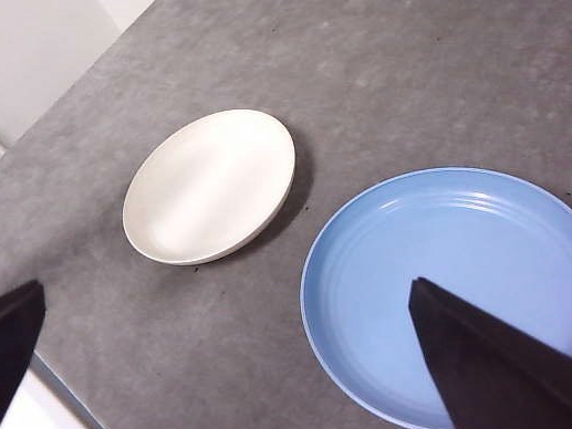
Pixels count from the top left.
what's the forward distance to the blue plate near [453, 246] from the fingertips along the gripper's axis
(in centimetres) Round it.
About 23 centimetres.
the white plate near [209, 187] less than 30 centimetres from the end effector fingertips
No.
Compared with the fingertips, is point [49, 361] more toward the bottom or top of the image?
Point [49, 361] is nearer the bottom of the image than the fingertips.
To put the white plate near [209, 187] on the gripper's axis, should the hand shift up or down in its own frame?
The gripper should go down.
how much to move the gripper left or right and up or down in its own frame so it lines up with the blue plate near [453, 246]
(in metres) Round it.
The gripper should go 0.17 metres right and 0.11 metres down.
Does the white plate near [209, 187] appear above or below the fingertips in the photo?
In the photo, the white plate near [209, 187] is above the fingertips.
